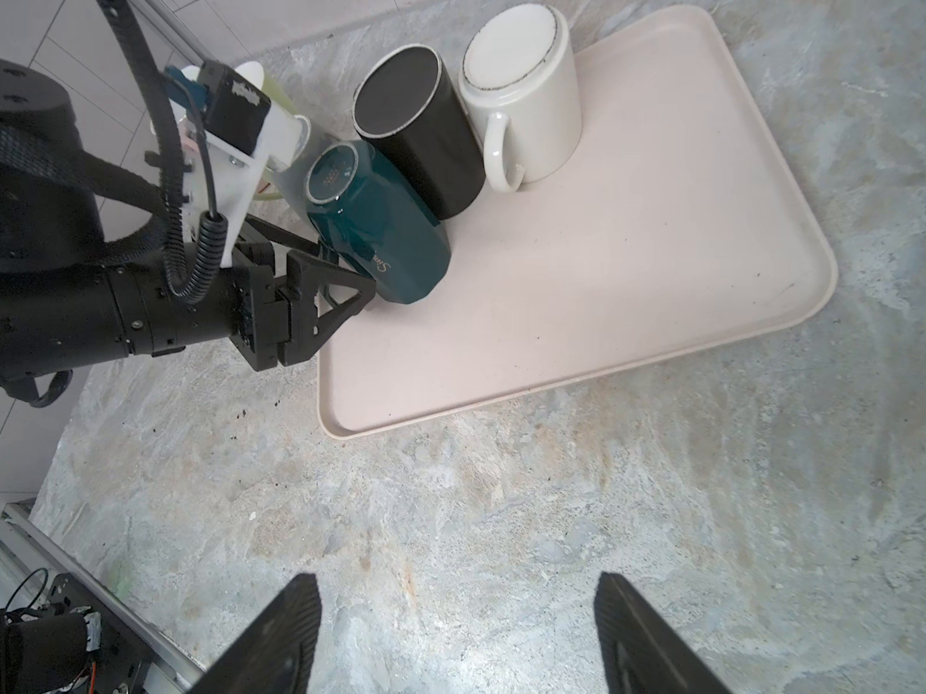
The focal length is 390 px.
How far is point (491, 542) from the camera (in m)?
0.28
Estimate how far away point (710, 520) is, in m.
0.23
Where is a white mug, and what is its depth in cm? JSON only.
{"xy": [518, 85], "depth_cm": 26.4}
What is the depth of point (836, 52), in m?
0.27
